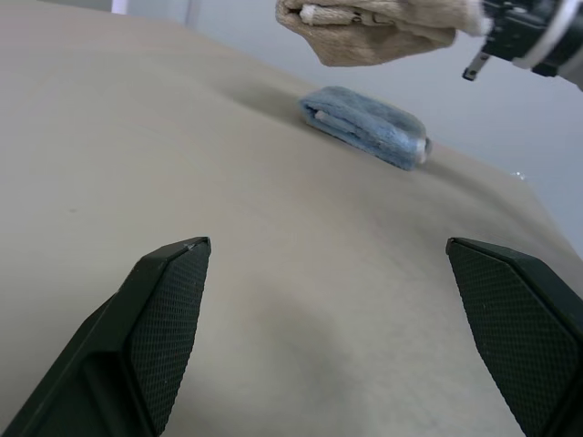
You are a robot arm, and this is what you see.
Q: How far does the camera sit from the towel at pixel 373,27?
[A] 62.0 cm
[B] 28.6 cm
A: [B] 28.6 cm
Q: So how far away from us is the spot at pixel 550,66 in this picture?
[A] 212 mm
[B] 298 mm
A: [B] 298 mm
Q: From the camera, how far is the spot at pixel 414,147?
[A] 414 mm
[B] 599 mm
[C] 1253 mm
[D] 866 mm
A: [A] 414 mm
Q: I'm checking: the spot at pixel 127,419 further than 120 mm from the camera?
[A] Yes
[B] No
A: [B] No
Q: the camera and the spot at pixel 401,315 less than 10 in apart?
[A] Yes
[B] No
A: [A] Yes
